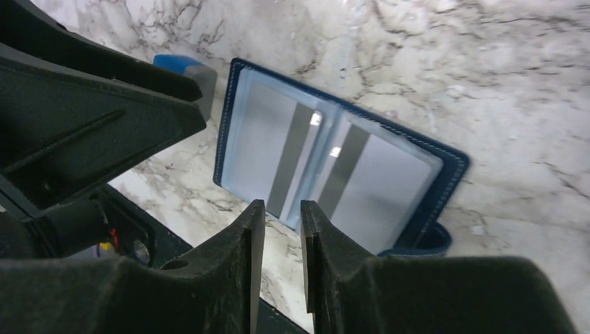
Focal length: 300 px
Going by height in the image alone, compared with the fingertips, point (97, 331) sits lower.
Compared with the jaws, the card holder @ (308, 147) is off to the right.
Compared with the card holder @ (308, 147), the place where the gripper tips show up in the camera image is lower.
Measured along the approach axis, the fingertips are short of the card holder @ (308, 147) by 4.8cm.
